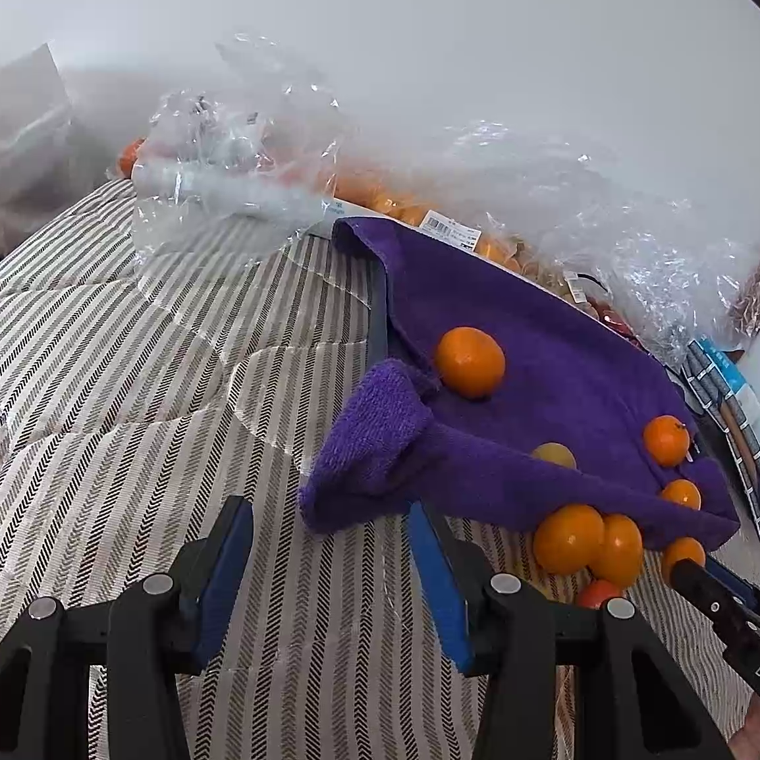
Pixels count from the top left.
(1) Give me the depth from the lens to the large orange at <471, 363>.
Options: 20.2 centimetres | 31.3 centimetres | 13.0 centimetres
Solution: 20.2 centimetres
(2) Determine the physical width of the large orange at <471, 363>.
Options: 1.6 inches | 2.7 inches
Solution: 1.6 inches
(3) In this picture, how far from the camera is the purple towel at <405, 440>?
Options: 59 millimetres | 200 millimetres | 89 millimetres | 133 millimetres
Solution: 133 millimetres
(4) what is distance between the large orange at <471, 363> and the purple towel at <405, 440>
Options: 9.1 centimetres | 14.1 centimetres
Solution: 9.1 centimetres
